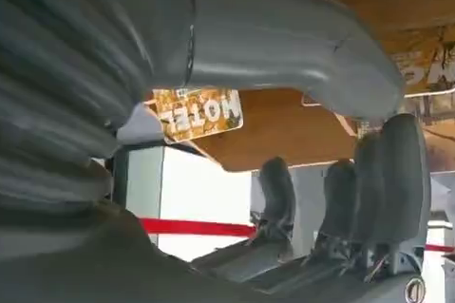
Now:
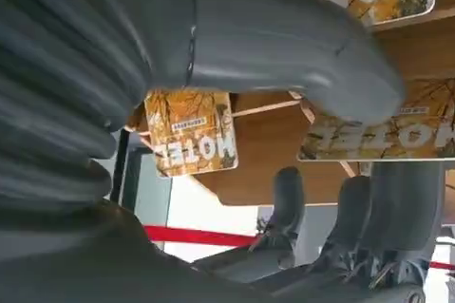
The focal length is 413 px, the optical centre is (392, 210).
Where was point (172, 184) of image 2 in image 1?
[162, 180]
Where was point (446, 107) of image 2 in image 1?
[436, 50]
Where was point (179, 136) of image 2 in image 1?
[184, 101]
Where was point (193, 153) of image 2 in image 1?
[198, 117]
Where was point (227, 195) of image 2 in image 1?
[230, 161]
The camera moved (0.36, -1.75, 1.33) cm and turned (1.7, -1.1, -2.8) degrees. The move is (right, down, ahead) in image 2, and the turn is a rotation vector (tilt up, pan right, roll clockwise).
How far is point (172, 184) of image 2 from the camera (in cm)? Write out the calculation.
Same point in image 1: (162, 180)
Lens distortion: small
Corrected for the turn = (162, 180) rotated by (-1.7, 1.1, 2.8) degrees = (174, 182)
Parallax in x = 174 − 172 = 2 px, too small to triangulate
Depth by eye ≈ 304.7 cm
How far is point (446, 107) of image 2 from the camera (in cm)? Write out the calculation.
Same point in image 1: (436, 50)
Lens distortion: small
Corrected for the turn = (436, 50) rotated by (-1.7, 1.1, 2.8) degrees = (451, 66)
Parallax in y = 66 − 107 = -41 px
Pixels from centre = 66 − 210 = -144 px
Depth = (focal length × move down − pixels from centre × move ahead) / parallax = (413 × (-1.75) − (-144) × 1.33) / (-41) = (-722.75 − (-191.52)) / (-41) = -531.23 / (-41) = 13.0 cm
